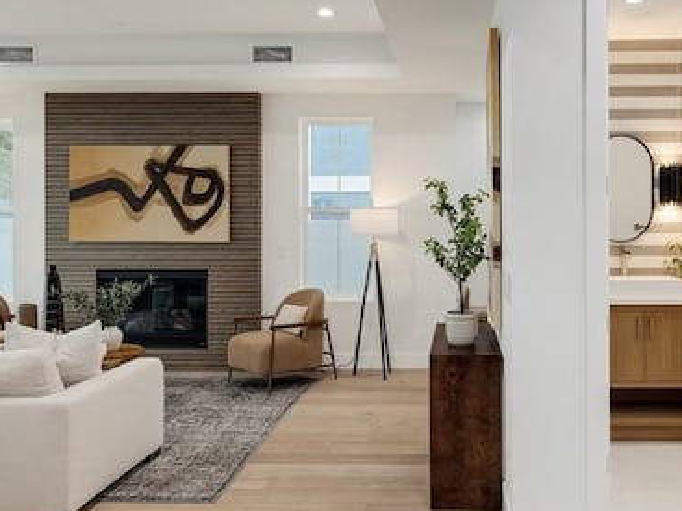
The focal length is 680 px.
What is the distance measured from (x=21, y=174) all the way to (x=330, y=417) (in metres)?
4.26

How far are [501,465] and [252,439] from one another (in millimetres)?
1836

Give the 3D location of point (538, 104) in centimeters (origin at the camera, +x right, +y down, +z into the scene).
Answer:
(79, -61, 263)

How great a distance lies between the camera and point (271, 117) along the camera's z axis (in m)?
6.82

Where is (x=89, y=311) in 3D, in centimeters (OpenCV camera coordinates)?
(-223, 51, 657)

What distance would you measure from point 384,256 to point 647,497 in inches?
152

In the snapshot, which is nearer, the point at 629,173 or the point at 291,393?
the point at 629,173

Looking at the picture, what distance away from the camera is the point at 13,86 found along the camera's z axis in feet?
22.5

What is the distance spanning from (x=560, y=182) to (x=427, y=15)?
74.6 inches

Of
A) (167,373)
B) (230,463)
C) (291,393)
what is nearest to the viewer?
(230,463)

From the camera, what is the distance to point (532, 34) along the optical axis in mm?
2633

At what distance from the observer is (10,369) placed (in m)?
3.30

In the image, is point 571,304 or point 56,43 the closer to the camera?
point 571,304

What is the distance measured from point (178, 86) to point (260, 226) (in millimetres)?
1497

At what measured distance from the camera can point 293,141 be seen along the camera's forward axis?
678cm

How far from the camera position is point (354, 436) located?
14.6ft

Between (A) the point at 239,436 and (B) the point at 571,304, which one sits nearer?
(B) the point at 571,304

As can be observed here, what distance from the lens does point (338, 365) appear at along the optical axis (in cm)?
676

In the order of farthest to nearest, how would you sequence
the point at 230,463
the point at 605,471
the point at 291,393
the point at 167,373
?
the point at 167,373
the point at 291,393
the point at 230,463
the point at 605,471

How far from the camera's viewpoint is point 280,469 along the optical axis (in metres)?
3.87

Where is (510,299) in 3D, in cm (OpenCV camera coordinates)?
(71, 18, 276)

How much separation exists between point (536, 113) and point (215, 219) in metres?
4.60

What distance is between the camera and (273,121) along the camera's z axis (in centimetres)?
681
